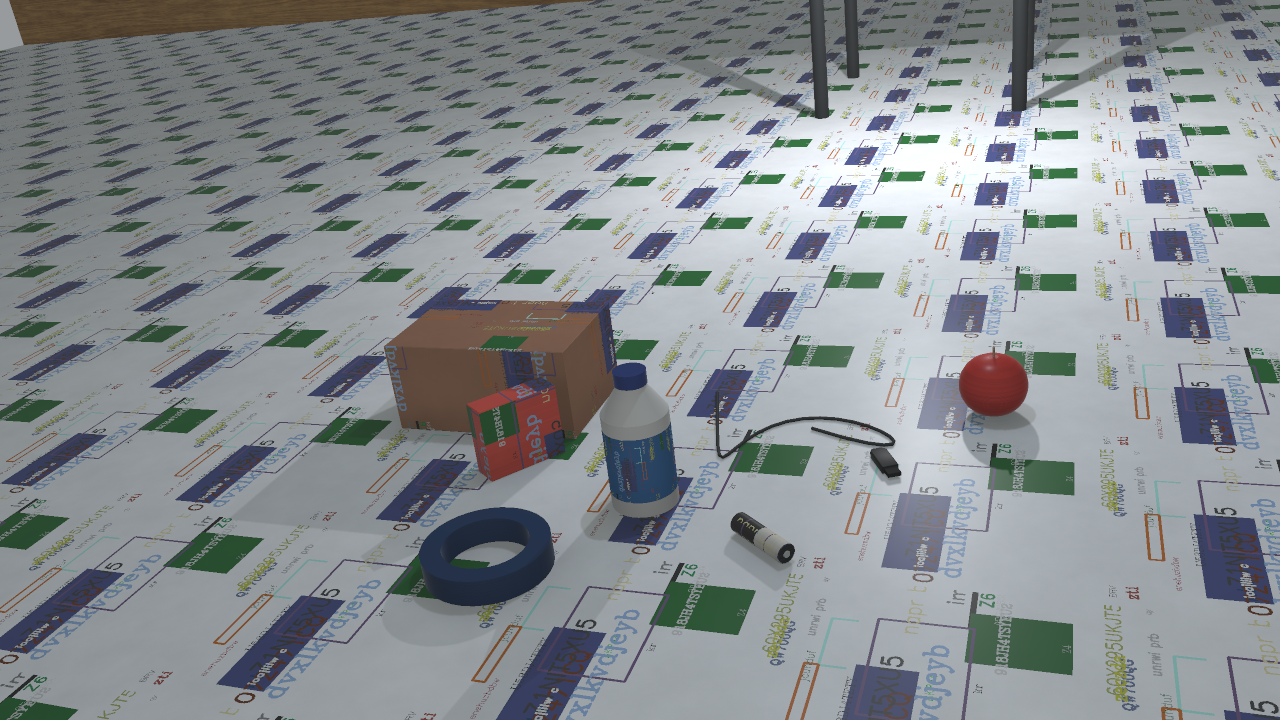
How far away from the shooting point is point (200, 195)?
2.346 m

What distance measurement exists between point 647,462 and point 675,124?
154.2 cm

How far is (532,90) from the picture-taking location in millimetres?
2976

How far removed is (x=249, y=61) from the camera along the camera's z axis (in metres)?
4.114

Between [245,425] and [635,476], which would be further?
[245,425]

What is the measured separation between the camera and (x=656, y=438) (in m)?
1.006

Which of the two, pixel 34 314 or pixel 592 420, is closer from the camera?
pixel 592 420

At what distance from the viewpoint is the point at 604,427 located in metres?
1.013

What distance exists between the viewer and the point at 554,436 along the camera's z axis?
1.149 metres

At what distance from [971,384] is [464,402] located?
1.684 feet

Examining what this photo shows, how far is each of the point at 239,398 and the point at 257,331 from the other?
0.225m

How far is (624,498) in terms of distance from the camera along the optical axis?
1.030 metres

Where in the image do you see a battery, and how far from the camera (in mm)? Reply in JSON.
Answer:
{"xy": [762, 538], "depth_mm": 952}

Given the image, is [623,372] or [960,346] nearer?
[623,372]

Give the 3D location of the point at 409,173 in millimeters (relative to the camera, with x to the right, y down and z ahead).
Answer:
(-462, -374, 2311)

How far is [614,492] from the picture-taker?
1038mm

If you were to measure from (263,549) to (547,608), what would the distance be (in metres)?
0.303

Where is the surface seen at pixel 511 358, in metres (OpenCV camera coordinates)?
(-0.130, -0.002, 1.167)
